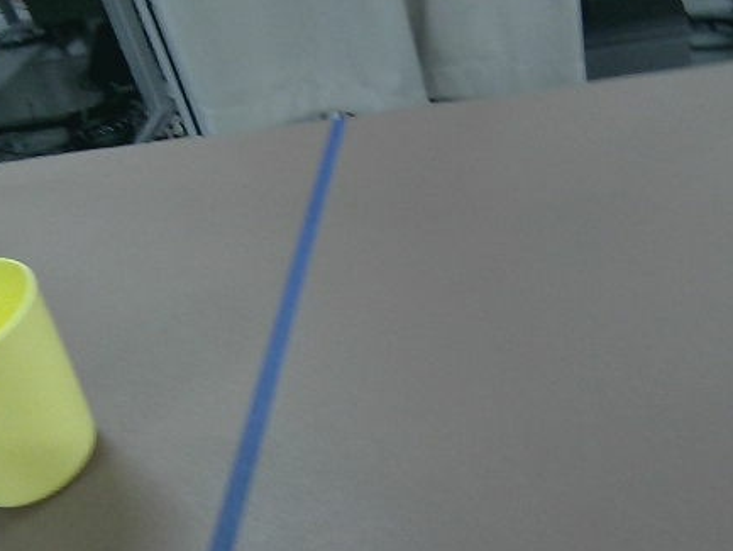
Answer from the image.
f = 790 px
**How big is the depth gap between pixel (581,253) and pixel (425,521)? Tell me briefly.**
3.3 inches more distance.

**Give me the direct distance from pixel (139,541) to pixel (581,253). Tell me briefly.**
Roughly 8.9 inches.

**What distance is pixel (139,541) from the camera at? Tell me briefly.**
11.8 inches from the camera.

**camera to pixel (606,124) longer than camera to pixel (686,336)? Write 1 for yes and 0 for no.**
1

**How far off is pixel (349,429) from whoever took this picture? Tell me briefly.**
About 12.6 inches.

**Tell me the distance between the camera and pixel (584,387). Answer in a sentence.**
The camera is 12.1 inches from pixel (584,387).

